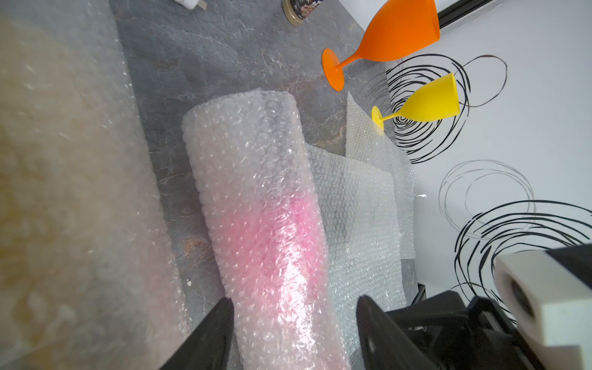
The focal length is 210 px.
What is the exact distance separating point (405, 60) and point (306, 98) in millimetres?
544

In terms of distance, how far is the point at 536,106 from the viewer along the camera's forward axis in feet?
1.582

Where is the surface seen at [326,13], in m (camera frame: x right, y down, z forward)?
(0.062, -0.305, 0.388)

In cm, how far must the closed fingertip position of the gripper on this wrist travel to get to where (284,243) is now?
5.0

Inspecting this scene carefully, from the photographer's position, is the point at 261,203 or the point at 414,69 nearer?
the point at 261,203

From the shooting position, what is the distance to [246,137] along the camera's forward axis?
5.37 inches

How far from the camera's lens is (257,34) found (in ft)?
0.831

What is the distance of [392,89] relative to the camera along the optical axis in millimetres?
673

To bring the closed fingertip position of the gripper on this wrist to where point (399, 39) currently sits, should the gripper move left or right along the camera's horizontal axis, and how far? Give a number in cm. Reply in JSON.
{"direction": "right", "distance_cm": 15.0}

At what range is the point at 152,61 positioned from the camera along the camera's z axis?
0.166m

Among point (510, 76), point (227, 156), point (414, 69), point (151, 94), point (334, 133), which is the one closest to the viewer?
point (227, 156)

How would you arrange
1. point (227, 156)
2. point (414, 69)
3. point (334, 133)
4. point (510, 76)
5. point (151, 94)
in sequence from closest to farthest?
point (227, 156), point (151, 94), point (334, 133), point (510, 76), point (414, 69)

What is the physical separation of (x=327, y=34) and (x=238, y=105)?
0.340 m

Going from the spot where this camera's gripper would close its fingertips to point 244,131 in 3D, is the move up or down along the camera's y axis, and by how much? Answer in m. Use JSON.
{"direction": "up", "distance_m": 0.084}

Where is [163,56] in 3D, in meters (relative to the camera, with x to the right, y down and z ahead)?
(-0.109, -0.101, 0.172)

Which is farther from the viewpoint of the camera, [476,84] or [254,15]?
[476,84]

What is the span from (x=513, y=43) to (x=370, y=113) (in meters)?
0.392

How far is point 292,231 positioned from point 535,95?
2.292ft

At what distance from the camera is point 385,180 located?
1.682 feet

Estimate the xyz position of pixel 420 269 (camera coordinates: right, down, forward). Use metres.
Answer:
(0.397, 0.244, 0.650)

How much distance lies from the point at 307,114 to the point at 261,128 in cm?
18.9

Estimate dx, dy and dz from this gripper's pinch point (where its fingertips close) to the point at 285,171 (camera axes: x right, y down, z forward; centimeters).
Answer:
(-0.6, -6.0, 4.9)

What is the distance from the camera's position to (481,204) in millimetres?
554

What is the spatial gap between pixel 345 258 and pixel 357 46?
1.438ft

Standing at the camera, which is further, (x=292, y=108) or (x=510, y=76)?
(x=510, y=76)

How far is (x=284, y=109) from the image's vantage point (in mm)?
146

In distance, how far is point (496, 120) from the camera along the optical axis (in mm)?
530
